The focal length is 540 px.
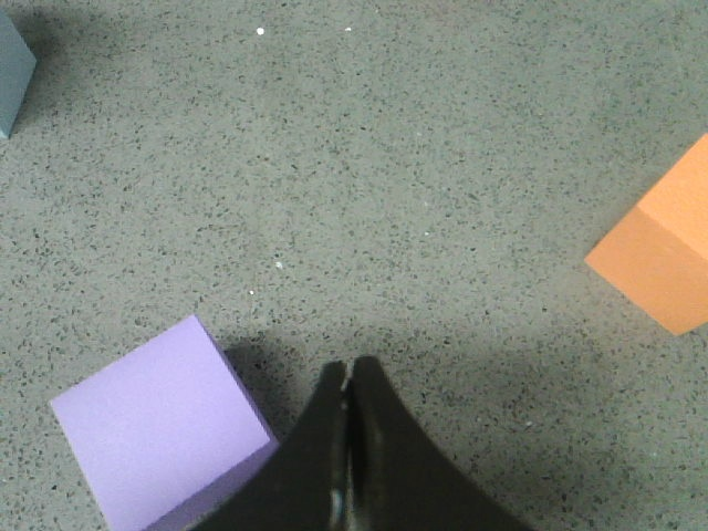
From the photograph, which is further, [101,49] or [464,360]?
[101,49]

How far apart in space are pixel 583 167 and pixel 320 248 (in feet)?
0.540

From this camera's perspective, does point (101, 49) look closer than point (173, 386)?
No

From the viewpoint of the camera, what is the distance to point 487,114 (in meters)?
0.340

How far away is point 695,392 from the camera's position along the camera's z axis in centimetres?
27.4

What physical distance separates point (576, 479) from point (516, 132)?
0.196 meters

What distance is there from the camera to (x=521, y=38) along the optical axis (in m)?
0.367

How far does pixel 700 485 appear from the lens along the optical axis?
0.256 m

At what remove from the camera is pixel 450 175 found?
0.322 m

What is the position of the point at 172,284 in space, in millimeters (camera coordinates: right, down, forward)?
(-94, 17, 289)

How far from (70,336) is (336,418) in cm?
23.4

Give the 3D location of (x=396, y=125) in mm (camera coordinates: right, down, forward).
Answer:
(28, -78, 335)

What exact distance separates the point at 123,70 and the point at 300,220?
156 mm

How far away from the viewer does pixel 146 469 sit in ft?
0.649

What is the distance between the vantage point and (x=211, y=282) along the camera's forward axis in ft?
0.952

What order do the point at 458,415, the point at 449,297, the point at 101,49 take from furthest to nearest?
the point at 101,49 > the point at 449,297 > the point at 458,415

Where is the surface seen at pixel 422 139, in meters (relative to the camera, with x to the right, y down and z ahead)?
(0.043, -0.068, 0.331)

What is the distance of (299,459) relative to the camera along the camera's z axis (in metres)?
0.077

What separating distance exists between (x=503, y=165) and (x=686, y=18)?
7.35 inches

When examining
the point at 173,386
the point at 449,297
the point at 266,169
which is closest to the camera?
the point at 173,386

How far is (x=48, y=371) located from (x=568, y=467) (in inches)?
10.00

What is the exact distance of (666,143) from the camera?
33.5 centimetres
